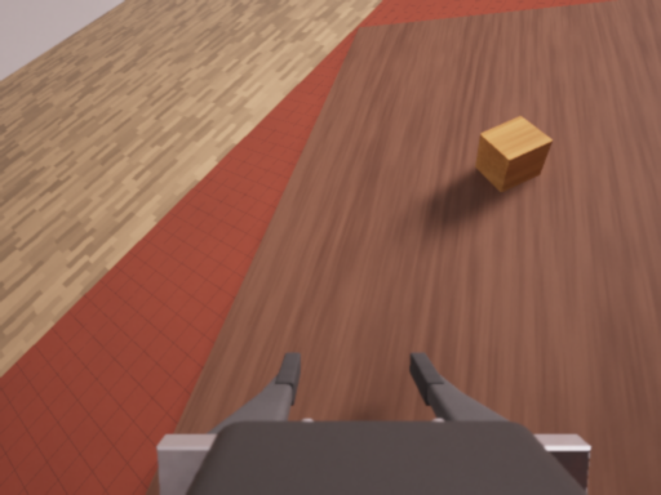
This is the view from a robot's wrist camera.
Find which of the point at [404, 368] and the point at [211, 116] lies farther from the camera.
The point at [211, 116]
Find the depth of the point at [300, 187].
269 mm
What's the depth of the point at [386, 273] in this frame?
210 mm
How far off is the cube at [511, 154] from whoever took this picture?
203 mm
Between the cube at [511, 154] and the point at [603, 328], how far is it?
104 mm
Please report the distance between the lens and the point at [603, 328].
167 mm
